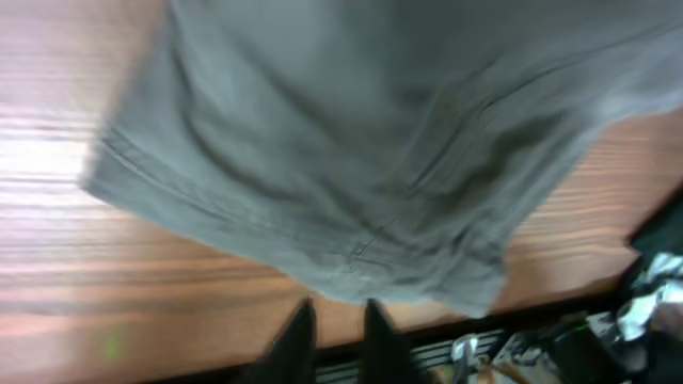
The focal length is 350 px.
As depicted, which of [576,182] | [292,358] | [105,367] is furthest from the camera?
[576,182]

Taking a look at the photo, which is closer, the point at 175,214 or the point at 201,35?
the point at 201,35

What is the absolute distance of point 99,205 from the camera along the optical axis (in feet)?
0.591

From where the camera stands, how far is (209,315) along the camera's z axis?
0.256 meters

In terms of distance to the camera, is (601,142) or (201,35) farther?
(601,142)

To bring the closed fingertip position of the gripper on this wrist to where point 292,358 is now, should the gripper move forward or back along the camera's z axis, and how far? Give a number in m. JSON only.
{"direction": "back", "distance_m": 0.033}

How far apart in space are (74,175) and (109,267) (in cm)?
6.6

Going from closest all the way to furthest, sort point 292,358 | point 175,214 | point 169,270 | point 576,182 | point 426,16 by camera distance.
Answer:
1. point 292,358
2. point 426,16
3. point 175,214
4. point 169,270
5. point 576,182

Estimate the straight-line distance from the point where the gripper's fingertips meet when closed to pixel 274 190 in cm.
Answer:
12.3

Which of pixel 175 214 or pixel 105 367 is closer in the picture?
pixel 175 214

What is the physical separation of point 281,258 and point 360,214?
63 millimetres

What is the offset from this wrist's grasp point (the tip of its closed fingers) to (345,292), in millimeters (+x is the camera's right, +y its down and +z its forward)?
(4, 50, 193)

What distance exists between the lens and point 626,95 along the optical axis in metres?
0.248

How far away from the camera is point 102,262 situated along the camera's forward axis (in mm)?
202

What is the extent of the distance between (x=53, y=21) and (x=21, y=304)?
0.556ft

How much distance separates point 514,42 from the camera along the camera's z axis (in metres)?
0.195

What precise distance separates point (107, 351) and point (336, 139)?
228 mm

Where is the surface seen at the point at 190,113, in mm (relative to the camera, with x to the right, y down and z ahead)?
(-73, -38, 166)

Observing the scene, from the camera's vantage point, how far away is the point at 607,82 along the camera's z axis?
0.770 feet

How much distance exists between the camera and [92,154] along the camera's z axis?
163 mm

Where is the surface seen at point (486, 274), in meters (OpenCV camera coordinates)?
(0.141, 0.080, 0.338)

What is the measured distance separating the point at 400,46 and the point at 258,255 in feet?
0.514

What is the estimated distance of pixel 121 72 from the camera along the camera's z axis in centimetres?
14.7

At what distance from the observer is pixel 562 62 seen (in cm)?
21.3

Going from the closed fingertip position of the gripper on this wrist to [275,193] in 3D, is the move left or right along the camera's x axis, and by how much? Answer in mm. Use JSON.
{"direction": "left", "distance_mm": 39}

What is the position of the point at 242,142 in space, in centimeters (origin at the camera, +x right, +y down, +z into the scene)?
(-5.2, -2.7, 18.3)

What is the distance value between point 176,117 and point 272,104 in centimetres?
4.6
